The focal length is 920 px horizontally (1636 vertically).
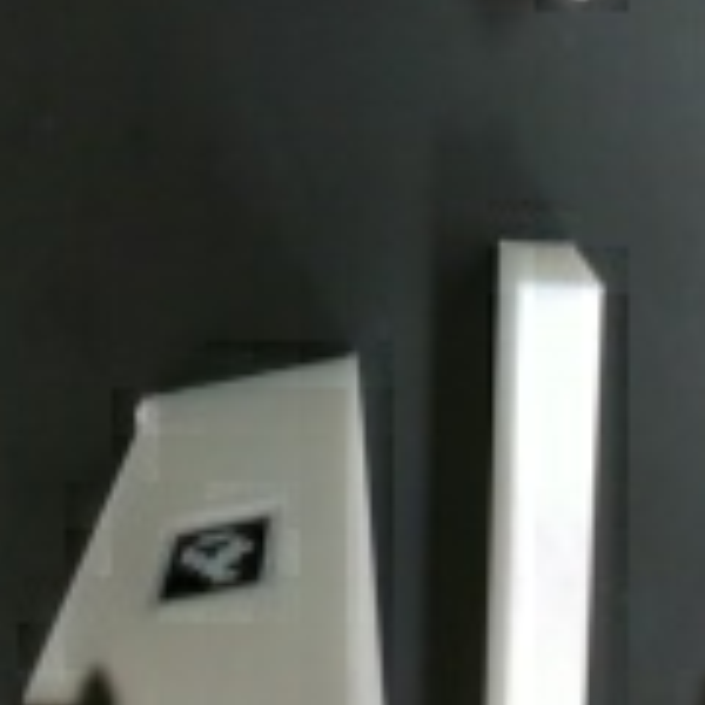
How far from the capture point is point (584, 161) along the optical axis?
0.249 m

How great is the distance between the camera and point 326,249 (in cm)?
25.3

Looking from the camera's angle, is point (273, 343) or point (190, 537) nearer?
point (190, 537)

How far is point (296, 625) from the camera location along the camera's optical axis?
6.63 inches

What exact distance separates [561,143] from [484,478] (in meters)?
0.057

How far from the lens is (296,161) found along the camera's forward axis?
0.249 meters

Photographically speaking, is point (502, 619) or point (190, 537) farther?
point (502, 619)

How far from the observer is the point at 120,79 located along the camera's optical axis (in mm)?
247

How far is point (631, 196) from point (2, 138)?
0.557 ft

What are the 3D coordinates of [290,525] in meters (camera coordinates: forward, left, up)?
(0.194, 0.013, -0.020)

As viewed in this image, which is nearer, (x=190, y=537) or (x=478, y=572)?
(x=190, y=537)

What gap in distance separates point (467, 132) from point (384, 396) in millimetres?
47

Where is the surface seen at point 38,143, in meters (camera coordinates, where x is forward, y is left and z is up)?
(0.249, 0.084, 0.032)

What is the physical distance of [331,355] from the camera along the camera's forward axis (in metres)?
0.257

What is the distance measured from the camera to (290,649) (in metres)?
0.164

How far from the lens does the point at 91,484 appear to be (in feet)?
0.861

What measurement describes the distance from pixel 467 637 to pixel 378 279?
0.212ft

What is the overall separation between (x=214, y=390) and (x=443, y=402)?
64 mm

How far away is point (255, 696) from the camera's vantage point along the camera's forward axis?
0.509 ft

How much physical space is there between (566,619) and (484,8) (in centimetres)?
9.1

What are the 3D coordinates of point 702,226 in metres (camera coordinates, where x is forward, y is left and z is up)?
(0.252, -0.095, 0.019)
